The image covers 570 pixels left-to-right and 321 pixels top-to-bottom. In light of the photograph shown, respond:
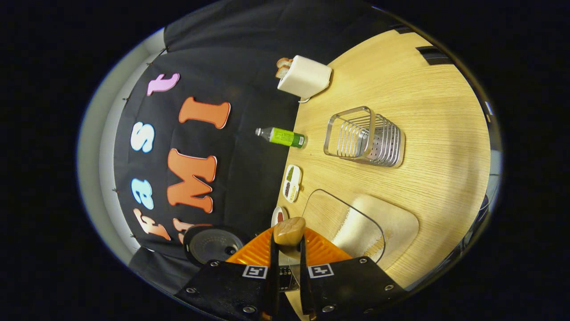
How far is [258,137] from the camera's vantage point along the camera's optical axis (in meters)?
0.764

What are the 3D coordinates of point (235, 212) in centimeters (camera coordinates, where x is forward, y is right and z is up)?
(79.5, -31.7, -33.7)

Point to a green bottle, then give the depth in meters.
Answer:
(281, 136), 0.530 meters

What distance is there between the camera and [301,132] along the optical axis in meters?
0.653

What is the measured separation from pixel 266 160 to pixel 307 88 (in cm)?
48.9

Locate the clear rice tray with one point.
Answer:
(356, 223)

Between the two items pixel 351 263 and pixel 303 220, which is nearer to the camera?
pixel 351 263

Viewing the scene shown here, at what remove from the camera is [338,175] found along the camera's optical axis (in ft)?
1.138

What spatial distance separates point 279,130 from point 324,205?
341 mm

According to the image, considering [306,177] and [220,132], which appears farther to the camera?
[220,132]

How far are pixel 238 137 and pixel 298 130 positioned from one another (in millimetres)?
324

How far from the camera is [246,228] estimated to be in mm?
838

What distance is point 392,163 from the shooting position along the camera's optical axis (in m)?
0.179

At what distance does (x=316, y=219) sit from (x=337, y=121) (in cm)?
33.6

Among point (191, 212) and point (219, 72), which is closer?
point (219, 72)

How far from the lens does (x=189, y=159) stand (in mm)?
658

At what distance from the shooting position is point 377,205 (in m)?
0.205

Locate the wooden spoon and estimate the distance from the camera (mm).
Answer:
[288, 232], 104 mm

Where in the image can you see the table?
[428,111]

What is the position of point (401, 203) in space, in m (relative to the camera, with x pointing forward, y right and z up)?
(0.164, 0.181, -0.070)

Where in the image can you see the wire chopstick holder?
(365, 136)

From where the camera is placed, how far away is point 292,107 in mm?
791
